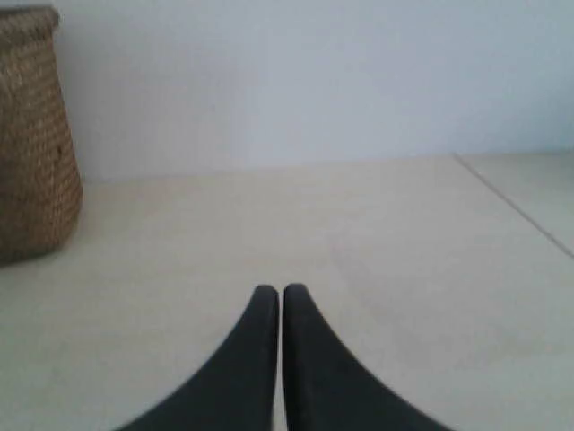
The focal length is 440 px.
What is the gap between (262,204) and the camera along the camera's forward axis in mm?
600

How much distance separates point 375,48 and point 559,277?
36.0 cm

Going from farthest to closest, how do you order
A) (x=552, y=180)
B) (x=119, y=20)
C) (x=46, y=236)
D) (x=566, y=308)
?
(x=552, y=180)
(x=119, y=20)
(x=46, y=236)
(x=566, y=308)

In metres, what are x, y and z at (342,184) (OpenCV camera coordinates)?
(0.083, -0.017, 0.646)

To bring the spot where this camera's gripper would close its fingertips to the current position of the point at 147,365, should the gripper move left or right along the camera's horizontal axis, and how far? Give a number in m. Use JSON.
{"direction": "left", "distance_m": 0.112}

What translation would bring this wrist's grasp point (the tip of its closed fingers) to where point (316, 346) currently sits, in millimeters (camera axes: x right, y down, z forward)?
(6, -4, -36)

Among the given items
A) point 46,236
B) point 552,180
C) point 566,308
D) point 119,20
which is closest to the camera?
point 566,308

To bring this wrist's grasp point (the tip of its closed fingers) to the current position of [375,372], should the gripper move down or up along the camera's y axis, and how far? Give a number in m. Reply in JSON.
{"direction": "down", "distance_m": 0.107}

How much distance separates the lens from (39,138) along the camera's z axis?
0.460m

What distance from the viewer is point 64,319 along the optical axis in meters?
0.413

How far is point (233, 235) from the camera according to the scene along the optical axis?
1.745ft

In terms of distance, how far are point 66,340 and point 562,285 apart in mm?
468

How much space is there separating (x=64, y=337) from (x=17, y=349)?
0.037m

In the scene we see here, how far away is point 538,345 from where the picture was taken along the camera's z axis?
1.226 feet

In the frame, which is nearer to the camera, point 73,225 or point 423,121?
point 73,225

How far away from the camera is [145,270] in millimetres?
475

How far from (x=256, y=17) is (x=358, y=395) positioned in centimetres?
56.8

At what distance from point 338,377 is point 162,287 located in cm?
40.4

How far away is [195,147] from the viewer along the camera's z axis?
651mm

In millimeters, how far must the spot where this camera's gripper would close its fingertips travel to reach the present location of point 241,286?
336

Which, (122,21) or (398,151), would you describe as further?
(398,151)

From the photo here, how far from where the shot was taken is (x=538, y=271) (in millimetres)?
458

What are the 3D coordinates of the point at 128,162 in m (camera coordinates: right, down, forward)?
(-0.230, -0.049, 0.650)

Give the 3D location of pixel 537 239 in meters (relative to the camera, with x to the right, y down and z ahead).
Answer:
(0.288, 0.049, 0.510)

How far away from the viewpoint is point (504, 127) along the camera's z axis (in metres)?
0.693

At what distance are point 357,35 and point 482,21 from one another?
0.174 meters

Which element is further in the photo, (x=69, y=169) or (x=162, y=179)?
(x=162, y=179)
